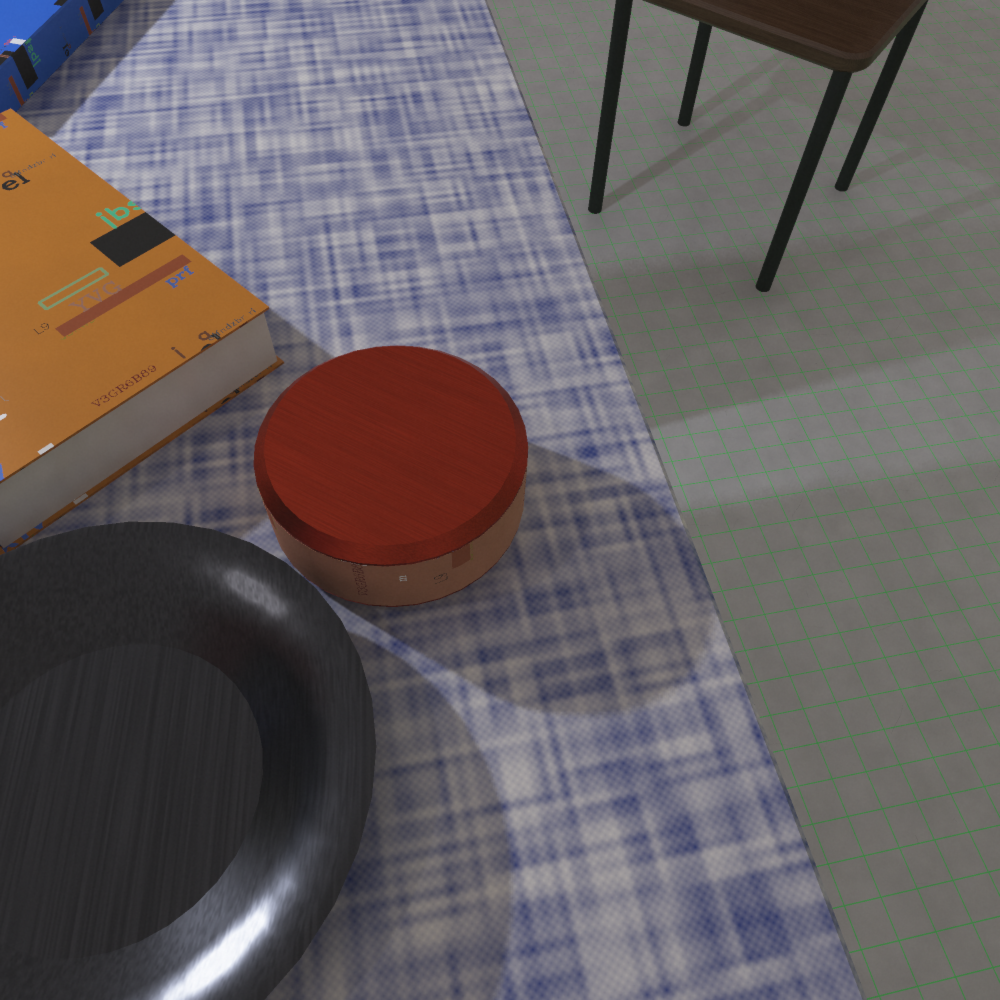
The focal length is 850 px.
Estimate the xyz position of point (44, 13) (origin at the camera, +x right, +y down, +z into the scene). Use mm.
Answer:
(-224, -239, 419)

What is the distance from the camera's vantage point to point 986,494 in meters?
1.38

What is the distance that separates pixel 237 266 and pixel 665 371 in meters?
1.23

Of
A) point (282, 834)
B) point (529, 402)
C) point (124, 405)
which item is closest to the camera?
point (282, 834)

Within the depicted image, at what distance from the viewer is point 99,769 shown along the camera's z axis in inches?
9.27

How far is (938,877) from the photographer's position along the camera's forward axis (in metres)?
1.06

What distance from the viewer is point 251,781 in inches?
9.24

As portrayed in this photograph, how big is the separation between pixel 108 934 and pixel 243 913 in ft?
0.12

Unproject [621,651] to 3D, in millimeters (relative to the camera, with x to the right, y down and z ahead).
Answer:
(37, 47, 263)

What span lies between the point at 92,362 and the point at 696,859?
0.797 feet

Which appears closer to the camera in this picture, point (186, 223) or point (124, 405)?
point (124, 405)

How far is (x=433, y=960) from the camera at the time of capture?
8.48 inches

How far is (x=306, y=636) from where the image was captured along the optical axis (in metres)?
0.24

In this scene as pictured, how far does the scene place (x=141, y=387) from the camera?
0.914 feet

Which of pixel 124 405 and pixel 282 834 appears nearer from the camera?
pixel 282 834

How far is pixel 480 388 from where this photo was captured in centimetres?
27.4

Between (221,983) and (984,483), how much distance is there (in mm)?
1476

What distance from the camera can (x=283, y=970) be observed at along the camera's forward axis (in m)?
0.20

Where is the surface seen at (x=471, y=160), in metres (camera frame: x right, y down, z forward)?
(-0.013, -0.158, 0.397)

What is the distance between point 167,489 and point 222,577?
0.178 ft

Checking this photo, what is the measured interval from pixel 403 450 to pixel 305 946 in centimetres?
13.5

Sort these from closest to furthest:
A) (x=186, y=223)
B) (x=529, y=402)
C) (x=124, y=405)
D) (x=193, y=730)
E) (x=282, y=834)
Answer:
(x=282, y=834), (x=193, y=730), (x=124, y=405), (x=529, y=402), (x=186, y=223)

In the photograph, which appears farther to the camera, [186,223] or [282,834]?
[186,223]
